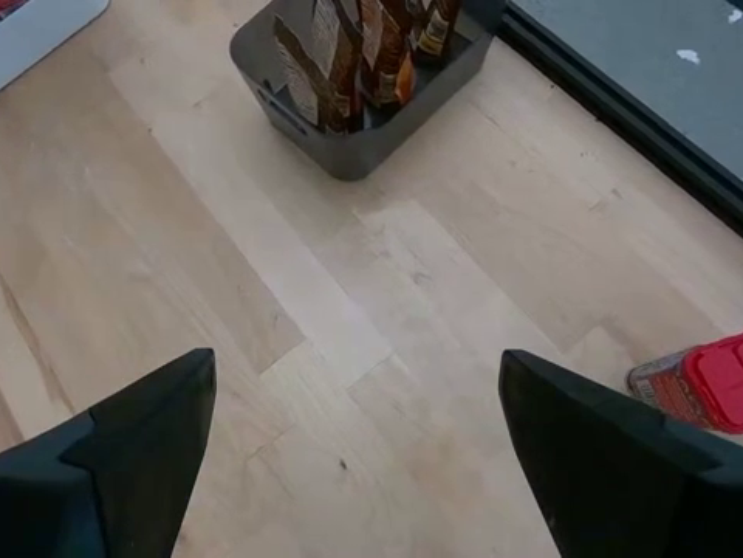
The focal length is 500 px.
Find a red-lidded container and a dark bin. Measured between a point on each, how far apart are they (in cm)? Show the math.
Red-lidded container: pixel (726, 386), depth ≈ 26.7 cm
Dark bin: pixel (350, 154), depth ≈ 37.6 cm
Offset in the image plane ≈ 24.6 cm
Depth offset = 37.6 - 26.7 = 10.9 cm
Distance = sqrt(offset in the image plane^2 + depth offset^2) = sqrt(24.6^2 + 10.9^2) = 26.9 cm
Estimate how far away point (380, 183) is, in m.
0.424
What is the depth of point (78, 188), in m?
0.473
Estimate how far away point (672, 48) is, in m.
1.304
